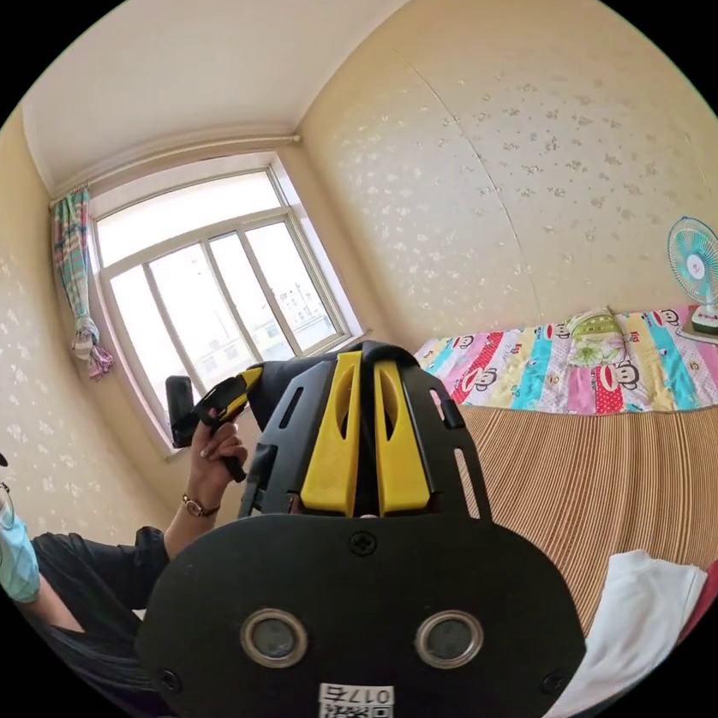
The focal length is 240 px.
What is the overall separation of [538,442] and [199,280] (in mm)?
2168

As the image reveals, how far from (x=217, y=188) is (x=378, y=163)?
1.40 metres

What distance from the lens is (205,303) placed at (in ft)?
5.09

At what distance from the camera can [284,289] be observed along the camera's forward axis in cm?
187.0

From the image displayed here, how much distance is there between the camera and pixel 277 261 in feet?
6.10

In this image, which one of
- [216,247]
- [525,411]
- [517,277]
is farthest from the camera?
[216,247]

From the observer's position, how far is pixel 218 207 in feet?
5.21

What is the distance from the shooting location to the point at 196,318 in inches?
59.53

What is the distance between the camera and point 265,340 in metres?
1.76

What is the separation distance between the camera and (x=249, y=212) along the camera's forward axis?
5.667ft

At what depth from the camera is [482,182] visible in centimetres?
99.8

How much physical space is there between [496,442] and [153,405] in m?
1.93

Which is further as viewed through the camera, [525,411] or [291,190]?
[291,190]

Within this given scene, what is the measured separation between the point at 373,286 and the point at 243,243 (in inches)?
45.69

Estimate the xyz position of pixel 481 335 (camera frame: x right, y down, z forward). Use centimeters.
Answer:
(78.7, -15.2, 142.0)

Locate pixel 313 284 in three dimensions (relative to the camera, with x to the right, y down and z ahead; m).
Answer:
(-0.401, -0.644, 2.006)

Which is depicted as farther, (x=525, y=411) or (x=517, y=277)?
(x=517, y=277)
